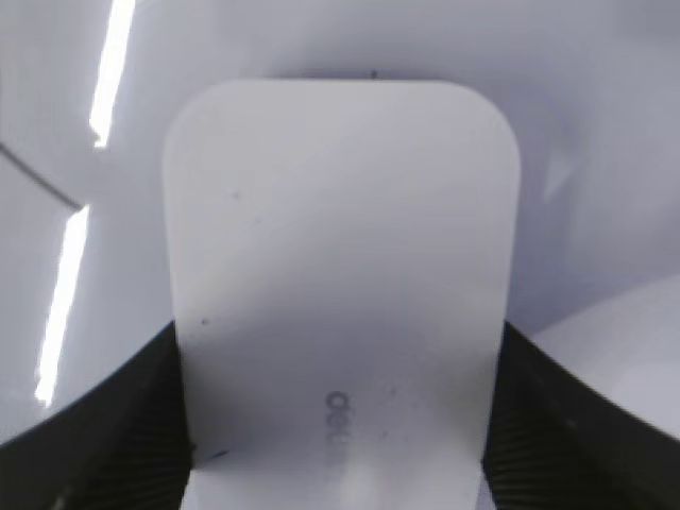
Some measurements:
**Question:** What is the range offset of the surface at (146, 97) behind the surface at (174, 268)? A rough figure will do.
**Answer:** 3 centimeters.

**Question:** Which one is deeper in the image, the surface at (315, 39) or the surface at (582, 403)?
**Answer:** The surface at (315, 39).

**Question:** How far does the surface at (635, 95) lie from the point of view of this shot? A rough figure will do.
**Answer:** 10 centimeters.

